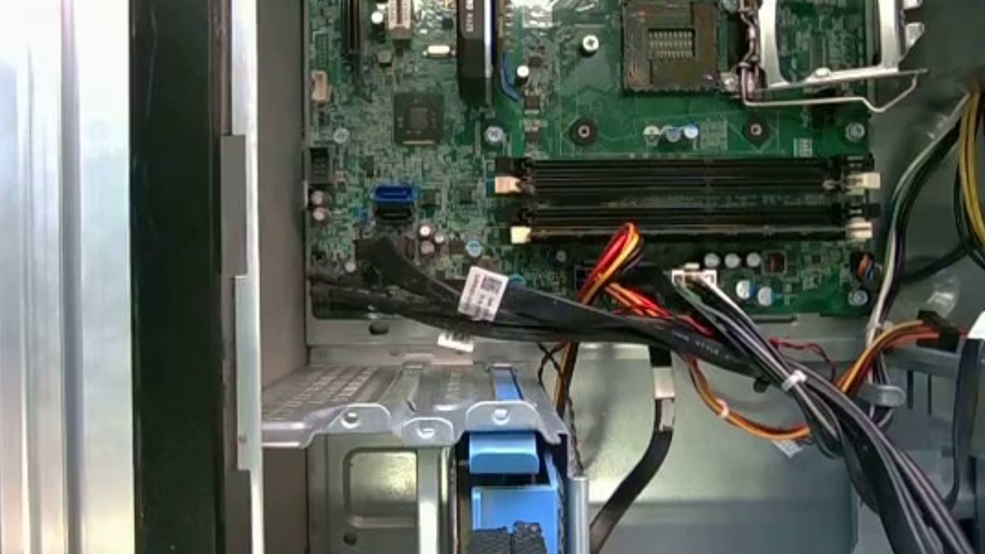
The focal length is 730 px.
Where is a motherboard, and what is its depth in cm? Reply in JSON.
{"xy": [562, 10], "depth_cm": 31.7}
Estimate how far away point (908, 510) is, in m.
0.221
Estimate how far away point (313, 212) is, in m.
0.315
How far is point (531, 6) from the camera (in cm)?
31.7
